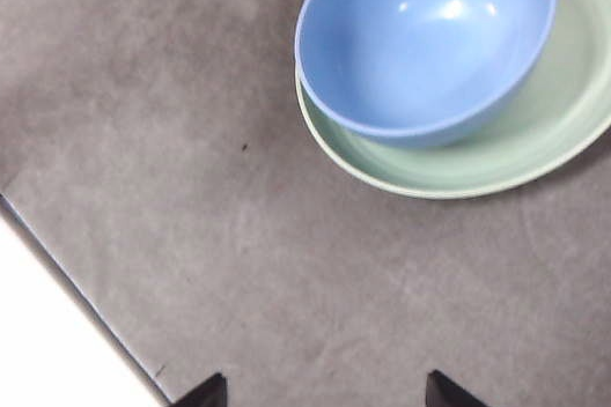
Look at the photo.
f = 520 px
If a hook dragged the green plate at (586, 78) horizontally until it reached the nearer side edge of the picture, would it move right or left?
Right.
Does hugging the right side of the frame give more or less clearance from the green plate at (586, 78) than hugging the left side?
Less.
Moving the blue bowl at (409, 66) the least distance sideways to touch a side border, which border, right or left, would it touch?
Right.
